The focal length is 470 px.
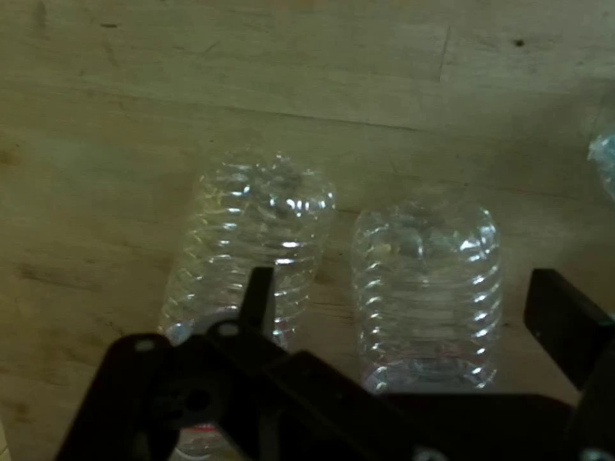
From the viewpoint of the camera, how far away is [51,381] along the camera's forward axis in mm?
336

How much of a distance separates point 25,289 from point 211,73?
0.634ft

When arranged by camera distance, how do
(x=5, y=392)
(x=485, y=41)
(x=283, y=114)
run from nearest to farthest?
(x=485, y=41), (x=283, y=114), (x=5, y=392)

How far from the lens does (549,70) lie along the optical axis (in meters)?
0.203

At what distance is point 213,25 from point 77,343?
0.742 feet

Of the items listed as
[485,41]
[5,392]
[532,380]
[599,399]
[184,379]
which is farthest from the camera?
[5,392]

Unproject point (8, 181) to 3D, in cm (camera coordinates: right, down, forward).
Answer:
(-17.4, -2.8, 27.5)

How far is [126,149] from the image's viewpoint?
0.254m

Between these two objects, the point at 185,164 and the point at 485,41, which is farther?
the point at 185,164

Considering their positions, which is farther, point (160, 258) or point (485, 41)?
point (160, 258)

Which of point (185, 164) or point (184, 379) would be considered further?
point (185, 164)

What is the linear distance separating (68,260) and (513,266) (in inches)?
10.14

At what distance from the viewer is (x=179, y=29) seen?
224 millimetres

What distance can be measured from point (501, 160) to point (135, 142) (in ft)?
0.610

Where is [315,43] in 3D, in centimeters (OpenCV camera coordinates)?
(0.4, -8.6, 21.6)

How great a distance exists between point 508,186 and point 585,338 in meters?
0.113

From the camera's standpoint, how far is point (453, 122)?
0.219 m

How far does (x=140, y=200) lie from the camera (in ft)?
0.869

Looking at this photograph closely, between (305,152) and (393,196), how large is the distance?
50 mm

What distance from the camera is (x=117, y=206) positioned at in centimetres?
26.9

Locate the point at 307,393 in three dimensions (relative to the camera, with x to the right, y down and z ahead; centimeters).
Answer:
(0.0, 3.0, 8.6)

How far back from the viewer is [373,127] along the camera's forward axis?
22.6cm

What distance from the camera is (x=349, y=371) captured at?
0.945 ft
